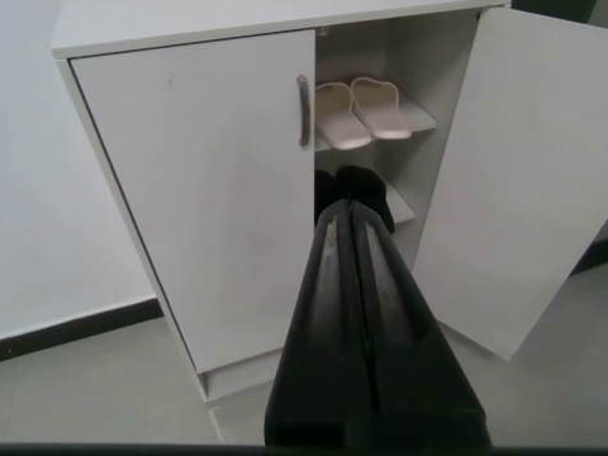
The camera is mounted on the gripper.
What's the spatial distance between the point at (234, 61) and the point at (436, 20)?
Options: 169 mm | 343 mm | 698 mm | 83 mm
343 mm
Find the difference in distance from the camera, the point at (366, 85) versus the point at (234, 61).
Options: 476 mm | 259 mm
259 mm
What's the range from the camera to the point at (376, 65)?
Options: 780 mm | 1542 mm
780 mm
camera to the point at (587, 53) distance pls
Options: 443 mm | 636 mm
443 mm
